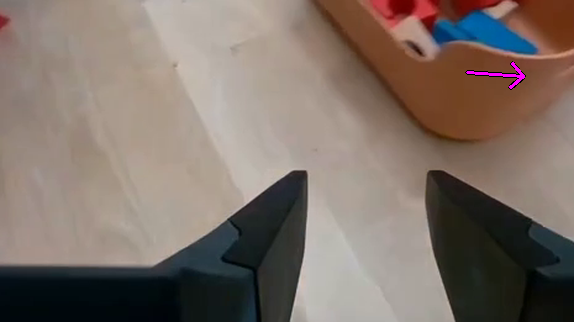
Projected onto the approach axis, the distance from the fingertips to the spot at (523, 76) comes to 113 mm.
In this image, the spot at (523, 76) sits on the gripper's right.
